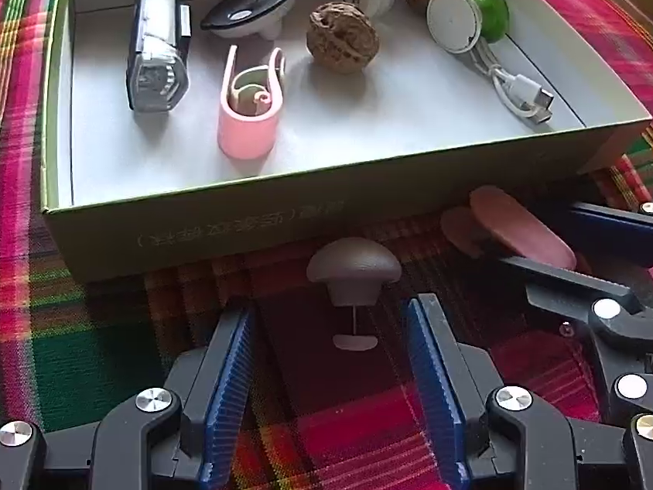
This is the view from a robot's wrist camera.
Along the camera's depth axis, the small grey mushroom-shaped knob relative to the black-and-white oval gadget is closer.
camera-frame move from the wrinkled brown walnut at [343, 37] to the black-and-white oval gadget at [248, 8]: 4.0 centimetres left, 1.4 centimetres up and 0.2 centimetres forward
The pink U-shaped clip is the target; the vertical direction the small grey mushroom-shaped knob needs to travel in the image is up.
For the small grey mushroom-shaped knob to get to the pink U-shaped clip, it must be dragged across the image to the left.
